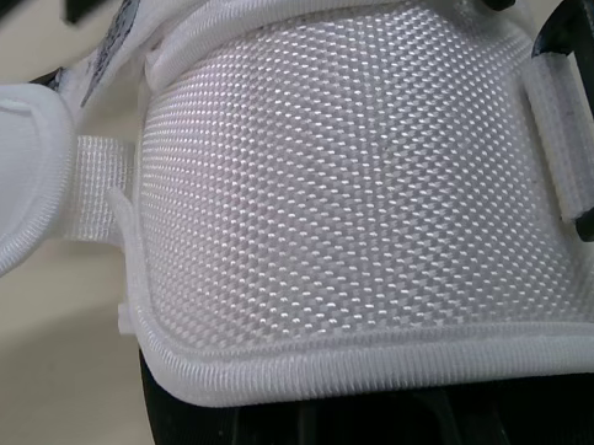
The point at (360, 170) lies at roughly 6.6 centimeters from the camera.
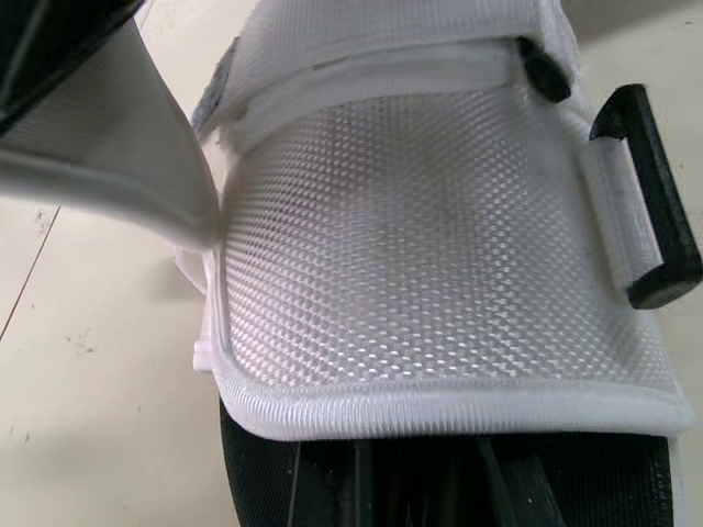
The point at (245, 129) lies at roughly 8.5 centimeters from the camera.
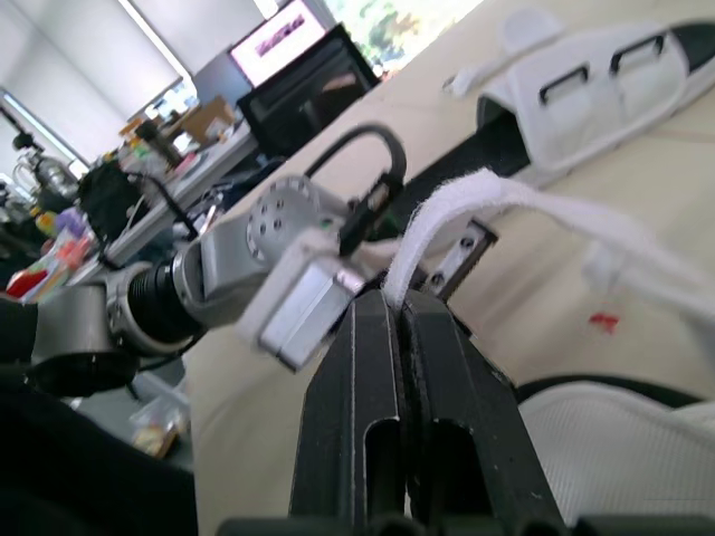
The point at (445, 101) lies at roughly 51.8 centimeters from the camera.
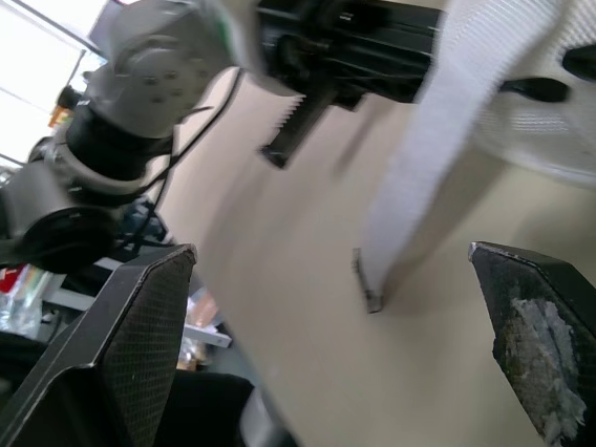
The point at (33, 191) lies at roughly 27.9 centimeters from the camera.
